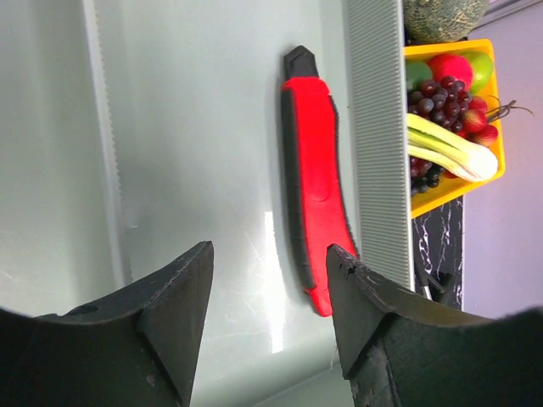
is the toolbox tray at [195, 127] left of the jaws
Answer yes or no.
yes
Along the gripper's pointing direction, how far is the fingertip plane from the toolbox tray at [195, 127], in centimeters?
Looks like 5.9 cm.
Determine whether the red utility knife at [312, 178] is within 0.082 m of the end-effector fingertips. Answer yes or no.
yes
